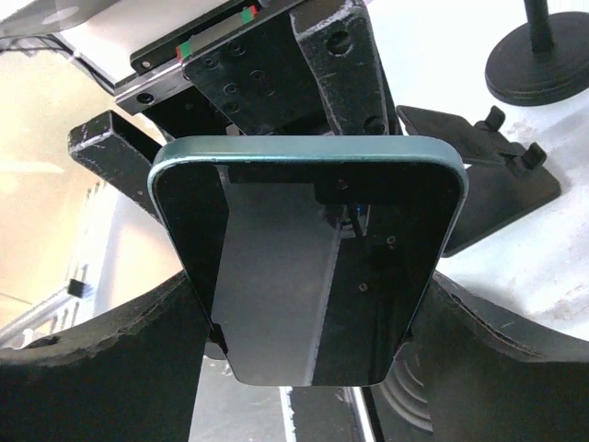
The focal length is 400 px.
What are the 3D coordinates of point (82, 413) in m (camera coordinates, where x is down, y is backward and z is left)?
(0.032, -0.066, 0.035)

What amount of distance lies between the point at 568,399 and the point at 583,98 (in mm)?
392

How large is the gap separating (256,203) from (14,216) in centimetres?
157.2

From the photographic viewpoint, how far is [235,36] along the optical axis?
124 millimetres

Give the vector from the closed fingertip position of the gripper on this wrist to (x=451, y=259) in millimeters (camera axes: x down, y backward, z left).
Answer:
(16, -195, -133)

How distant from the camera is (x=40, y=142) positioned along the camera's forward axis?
1318 mm

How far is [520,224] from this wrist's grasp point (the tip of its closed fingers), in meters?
0.255

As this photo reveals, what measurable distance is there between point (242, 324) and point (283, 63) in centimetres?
8.9

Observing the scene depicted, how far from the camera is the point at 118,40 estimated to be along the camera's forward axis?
0.438 feet

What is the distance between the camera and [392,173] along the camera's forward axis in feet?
0.270

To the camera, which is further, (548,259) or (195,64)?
(548,259)

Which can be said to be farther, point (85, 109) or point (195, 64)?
point (85, 109)

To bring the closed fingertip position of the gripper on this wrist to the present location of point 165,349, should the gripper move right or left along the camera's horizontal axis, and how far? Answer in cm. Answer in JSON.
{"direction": "left", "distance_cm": 3.8}

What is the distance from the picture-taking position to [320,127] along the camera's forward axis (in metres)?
0.170

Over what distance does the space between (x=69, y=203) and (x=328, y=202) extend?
5.109 ft

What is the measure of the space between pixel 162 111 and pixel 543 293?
11.39 inches

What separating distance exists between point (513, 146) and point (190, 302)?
0.938ft

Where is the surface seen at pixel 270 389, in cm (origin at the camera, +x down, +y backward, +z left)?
(16.3, -38.2, 2.3)

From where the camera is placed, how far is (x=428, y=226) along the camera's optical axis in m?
0.093

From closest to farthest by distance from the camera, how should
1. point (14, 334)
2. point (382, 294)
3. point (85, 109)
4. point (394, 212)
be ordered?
point (394, 212) < point (382, 294) < point (14, 334) < point (85, 109)

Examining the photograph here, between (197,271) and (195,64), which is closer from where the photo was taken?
(197,271)

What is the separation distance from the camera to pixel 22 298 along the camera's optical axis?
4.869ft

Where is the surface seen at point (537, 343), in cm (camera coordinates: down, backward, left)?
(2.3, -7.1, -4.5)

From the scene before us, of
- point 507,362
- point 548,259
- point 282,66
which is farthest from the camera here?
point 548,259

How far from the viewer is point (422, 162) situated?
80 millimetres

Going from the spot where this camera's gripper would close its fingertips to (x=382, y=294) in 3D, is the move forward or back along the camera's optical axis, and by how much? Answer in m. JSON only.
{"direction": "back", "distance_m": 0.033}

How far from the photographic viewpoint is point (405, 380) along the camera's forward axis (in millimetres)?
313
